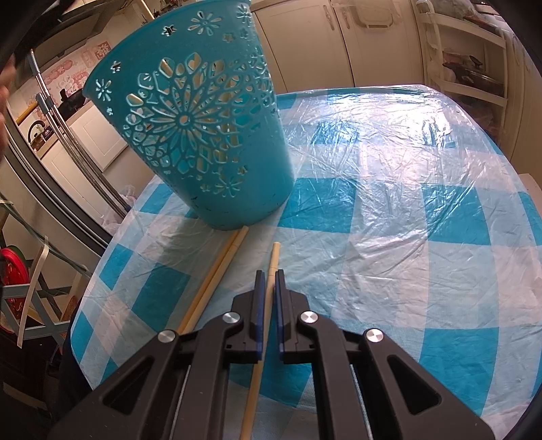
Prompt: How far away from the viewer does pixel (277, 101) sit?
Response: 315 millimetres

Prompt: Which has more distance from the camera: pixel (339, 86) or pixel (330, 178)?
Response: pixel (339, 86)

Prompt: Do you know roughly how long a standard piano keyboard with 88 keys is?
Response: A standard 88-key piano keyboard is about 1.2 metres long.

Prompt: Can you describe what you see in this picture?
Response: My black gripper is reaching over a table with a blue and white checked cover, where there are some thin wooden sticks and a teal container with a flower pattern that is tilted in the air.

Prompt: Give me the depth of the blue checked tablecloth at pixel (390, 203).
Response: 134 millimetres

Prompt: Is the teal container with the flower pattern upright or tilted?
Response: Tilted

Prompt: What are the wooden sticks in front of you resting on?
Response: They are on a table covered with a shiny blue and white checked cloth.

